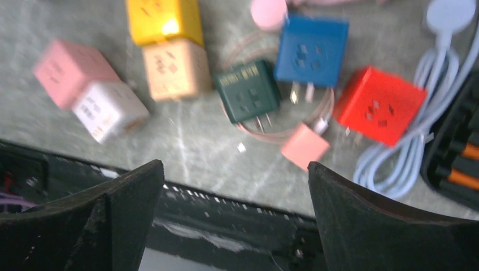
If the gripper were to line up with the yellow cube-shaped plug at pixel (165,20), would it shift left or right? Easy: left.
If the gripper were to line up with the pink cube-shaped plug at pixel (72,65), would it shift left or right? Easy: left.
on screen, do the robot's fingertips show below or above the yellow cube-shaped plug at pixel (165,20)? In the shot, the robot's fingertips are below the yellow cube-shaped plug at pixel (165,20).
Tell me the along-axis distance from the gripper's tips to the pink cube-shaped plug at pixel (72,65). 15.7 centimetres or so.
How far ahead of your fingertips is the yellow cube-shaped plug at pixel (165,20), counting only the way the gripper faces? 16.1 centimetres more.
